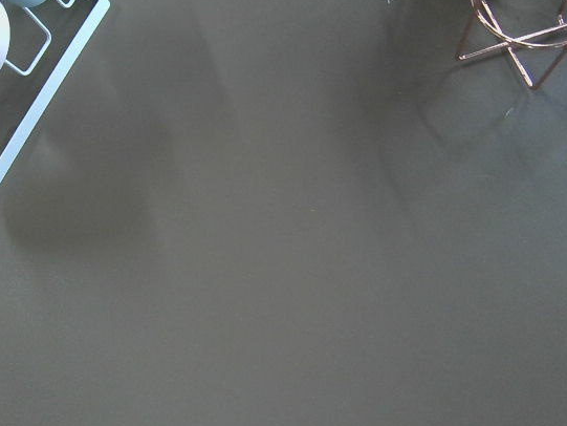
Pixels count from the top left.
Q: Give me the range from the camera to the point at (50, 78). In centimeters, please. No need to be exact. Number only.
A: 41
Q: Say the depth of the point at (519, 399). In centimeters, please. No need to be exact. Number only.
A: 32
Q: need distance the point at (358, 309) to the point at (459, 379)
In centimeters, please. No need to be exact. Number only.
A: 8
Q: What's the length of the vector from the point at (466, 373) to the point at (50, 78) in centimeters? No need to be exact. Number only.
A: 40
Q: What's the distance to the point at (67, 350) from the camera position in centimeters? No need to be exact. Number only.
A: 35
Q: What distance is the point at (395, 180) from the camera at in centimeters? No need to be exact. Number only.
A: 37
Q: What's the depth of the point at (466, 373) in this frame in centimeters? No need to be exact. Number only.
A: 32
